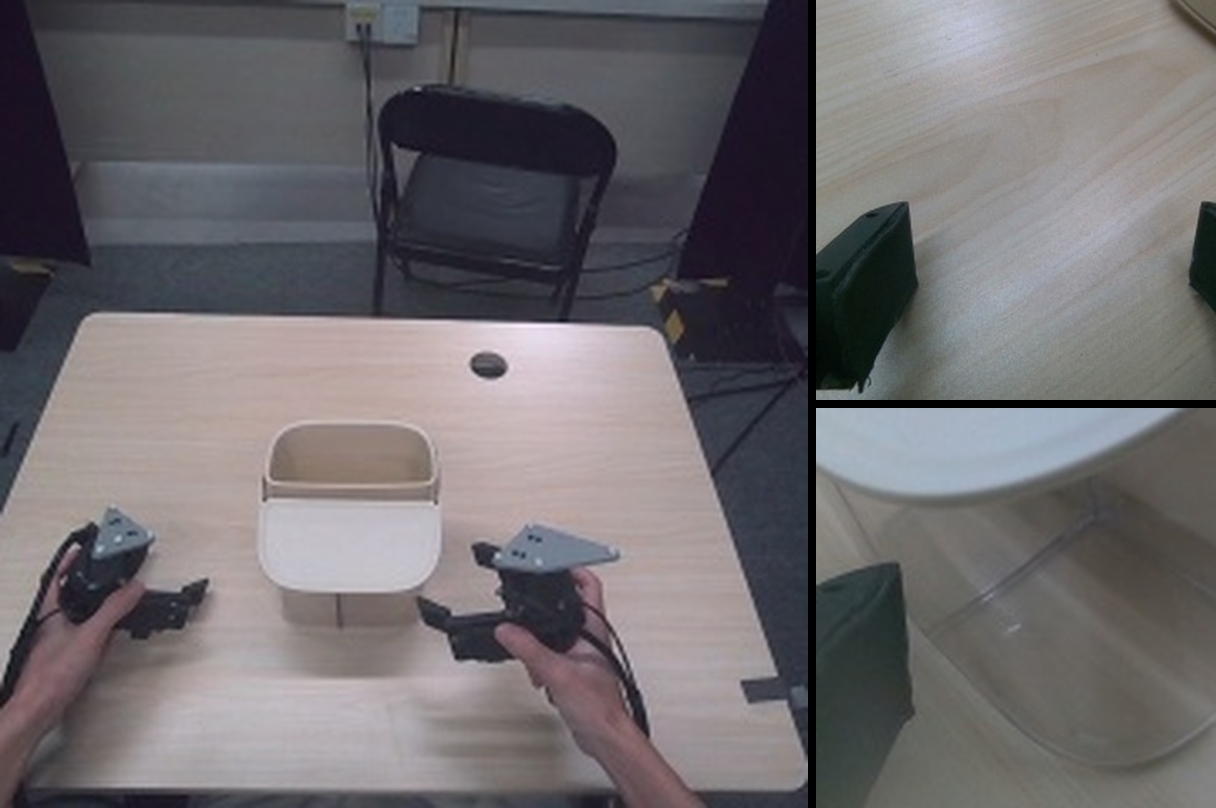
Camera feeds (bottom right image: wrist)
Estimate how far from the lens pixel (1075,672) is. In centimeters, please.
20.4 cm, roughly.

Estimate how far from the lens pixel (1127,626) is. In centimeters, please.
21.1 cm, roughly.

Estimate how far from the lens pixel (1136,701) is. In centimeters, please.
19.4 cm, roughly.

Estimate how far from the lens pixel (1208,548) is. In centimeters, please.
22.3 cm, roughly.

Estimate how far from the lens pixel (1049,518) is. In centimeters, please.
24.9 cm, roughly.

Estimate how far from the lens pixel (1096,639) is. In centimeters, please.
21.0 cm, roughly.

